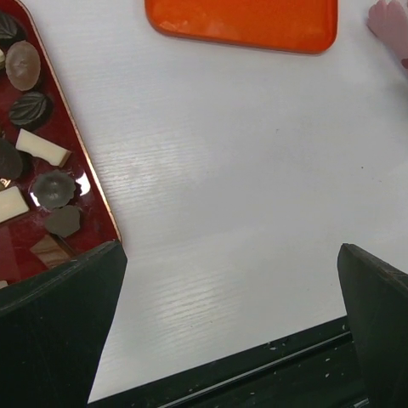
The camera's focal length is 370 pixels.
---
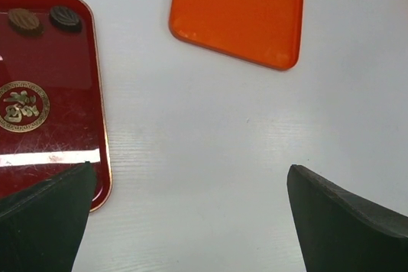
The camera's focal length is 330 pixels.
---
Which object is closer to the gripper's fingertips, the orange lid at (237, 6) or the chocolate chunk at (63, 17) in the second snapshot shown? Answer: chocolate chunk
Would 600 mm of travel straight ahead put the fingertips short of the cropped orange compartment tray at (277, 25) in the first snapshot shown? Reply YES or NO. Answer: NO
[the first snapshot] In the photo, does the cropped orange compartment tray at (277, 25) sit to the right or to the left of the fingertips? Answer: right
